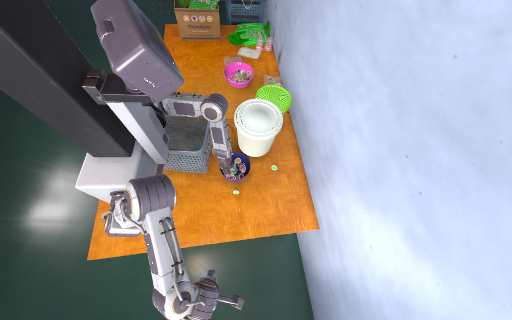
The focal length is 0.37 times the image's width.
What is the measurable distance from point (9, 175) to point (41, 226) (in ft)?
1.709

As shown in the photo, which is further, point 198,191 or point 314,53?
point 198,191

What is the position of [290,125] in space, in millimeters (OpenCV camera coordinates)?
(236, -236, 1377)

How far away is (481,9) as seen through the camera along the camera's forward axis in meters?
0.355

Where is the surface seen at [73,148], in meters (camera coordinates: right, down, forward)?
(-1.484, -0.094, 1.637)

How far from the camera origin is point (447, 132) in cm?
42.6

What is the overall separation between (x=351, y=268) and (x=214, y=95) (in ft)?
2.851

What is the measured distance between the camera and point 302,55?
3.727 ft

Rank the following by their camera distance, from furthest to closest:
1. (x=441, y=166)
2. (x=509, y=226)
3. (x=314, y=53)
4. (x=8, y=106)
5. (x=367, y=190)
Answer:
1. (x=8, y=106)
2. (x=314, y=53)
3. (x=367, y=190)
4. (x=441, y=166)
5. (x=509, y=226)

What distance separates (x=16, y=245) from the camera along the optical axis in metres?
1.308

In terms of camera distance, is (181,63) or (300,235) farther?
(181,63)

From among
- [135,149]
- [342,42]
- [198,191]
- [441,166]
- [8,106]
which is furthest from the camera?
[8,106]

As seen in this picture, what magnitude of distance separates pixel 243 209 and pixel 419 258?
29.87 inches

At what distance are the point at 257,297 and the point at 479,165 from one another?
1340 millimetres

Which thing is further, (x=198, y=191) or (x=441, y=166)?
(x=198, y=191)

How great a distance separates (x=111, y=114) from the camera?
508mm

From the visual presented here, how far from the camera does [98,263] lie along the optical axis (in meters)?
1.305

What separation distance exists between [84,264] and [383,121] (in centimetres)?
181.8

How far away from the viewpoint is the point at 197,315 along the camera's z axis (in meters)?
0.409

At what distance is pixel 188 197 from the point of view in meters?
1.099

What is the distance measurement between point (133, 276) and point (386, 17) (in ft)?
5.827

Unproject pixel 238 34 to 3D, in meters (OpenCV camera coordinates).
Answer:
(-0.150, -1.079, 1.731)

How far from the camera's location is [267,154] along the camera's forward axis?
126.1 centimetres
